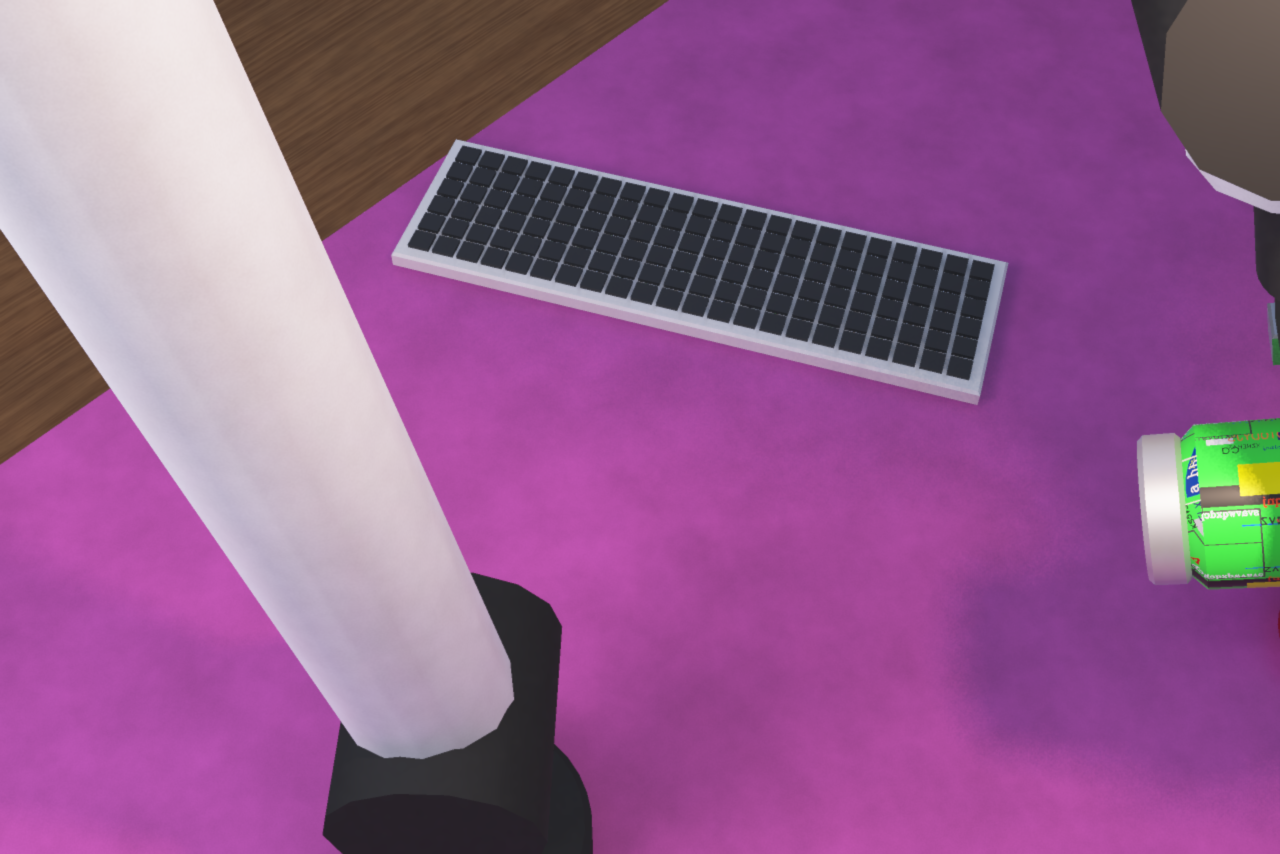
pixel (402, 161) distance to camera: 215 cm
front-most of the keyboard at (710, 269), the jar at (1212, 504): the jar
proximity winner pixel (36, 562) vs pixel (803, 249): pixel (36, 562)
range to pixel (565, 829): 80 cm
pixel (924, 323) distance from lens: 104 cm
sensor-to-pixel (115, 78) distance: 35 cm
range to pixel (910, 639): 91 cm
